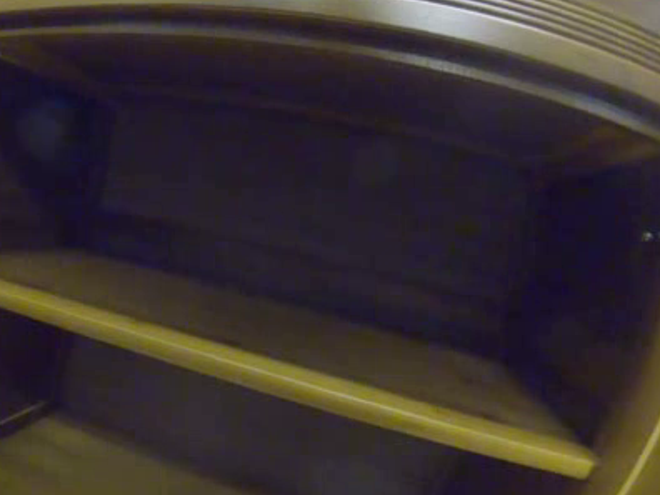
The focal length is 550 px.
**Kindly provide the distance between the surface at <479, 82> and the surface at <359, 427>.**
542 millimeters

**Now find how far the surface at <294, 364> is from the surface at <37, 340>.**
461 millimeters

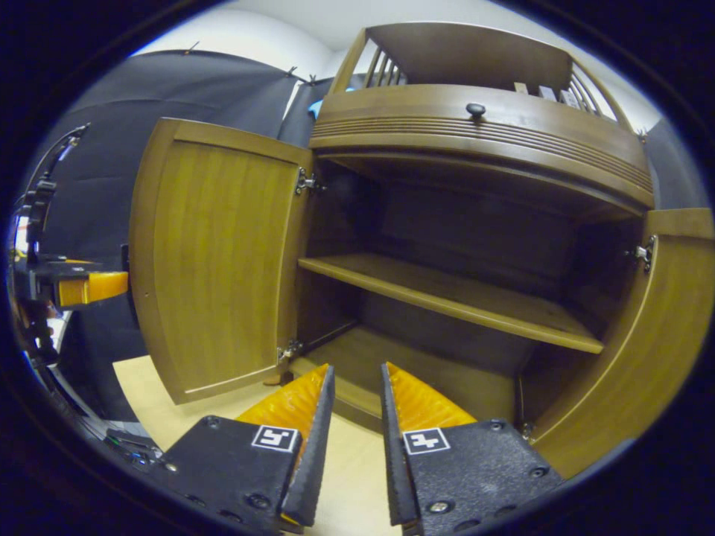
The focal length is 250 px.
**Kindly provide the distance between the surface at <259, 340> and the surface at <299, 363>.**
136 millimeters

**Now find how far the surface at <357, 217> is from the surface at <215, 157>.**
399 millimeters

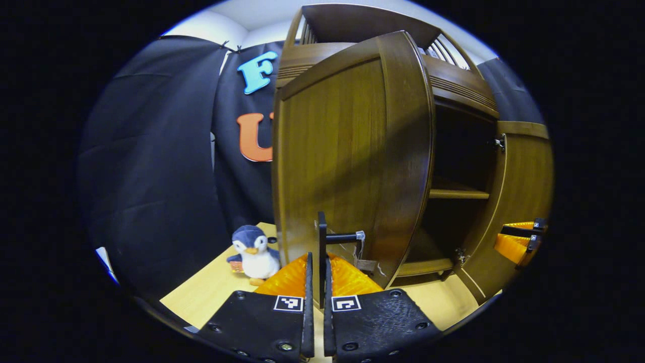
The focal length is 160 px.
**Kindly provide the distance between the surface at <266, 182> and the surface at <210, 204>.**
362 millimeters

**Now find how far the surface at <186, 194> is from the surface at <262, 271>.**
589 millimeters

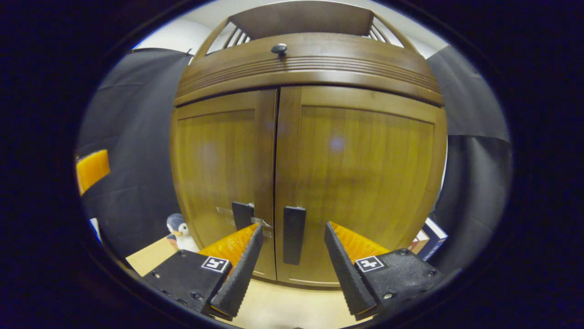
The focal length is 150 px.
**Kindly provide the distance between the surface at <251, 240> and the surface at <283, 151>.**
137 millimeters

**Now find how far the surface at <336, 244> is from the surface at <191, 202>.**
336 millimeters

